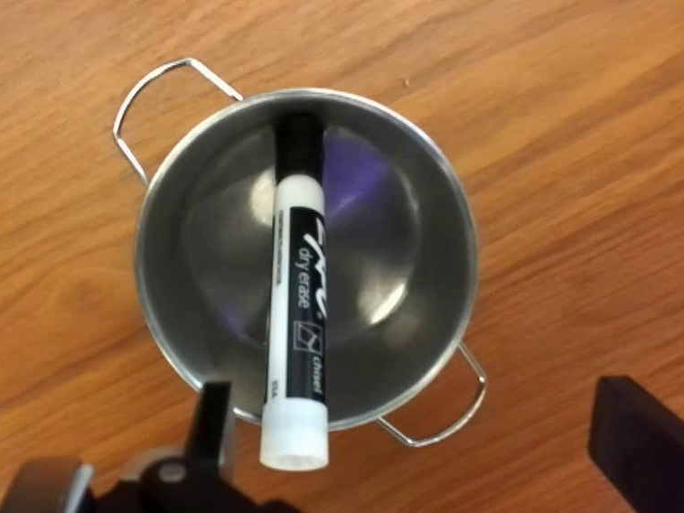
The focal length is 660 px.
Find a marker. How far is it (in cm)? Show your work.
Position in the image: (296, 298)
Edges: (271, 291), (326, 292)
Size in pixels = sqrt((326 - 271)^2 + (292 - 291)^2) = 55 px
Real size ≈ 1.7 cm
Distance = focal length * real size / size in pixels = 660 * 1.7 / 55 = 20.4 cm
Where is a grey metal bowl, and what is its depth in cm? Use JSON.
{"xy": [441, 262], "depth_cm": 21.6}
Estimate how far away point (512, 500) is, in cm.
27.6
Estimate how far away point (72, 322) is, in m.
0.257
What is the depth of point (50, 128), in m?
0.240
